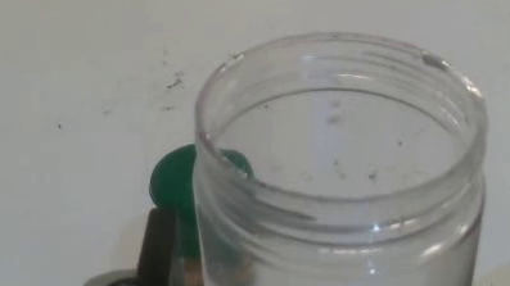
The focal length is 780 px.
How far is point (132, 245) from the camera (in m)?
0.374
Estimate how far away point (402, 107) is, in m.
0.188
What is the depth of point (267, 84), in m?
0.190
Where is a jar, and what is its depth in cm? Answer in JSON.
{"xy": [339, 225], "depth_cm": 14.5}
